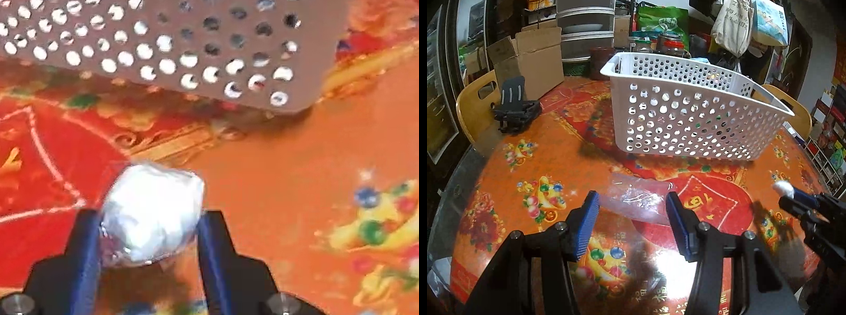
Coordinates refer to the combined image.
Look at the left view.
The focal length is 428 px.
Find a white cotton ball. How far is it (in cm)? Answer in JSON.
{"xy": [151, 215], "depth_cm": 11.3}
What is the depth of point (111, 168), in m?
0.204
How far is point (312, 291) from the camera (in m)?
0.148
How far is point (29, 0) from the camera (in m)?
0.213
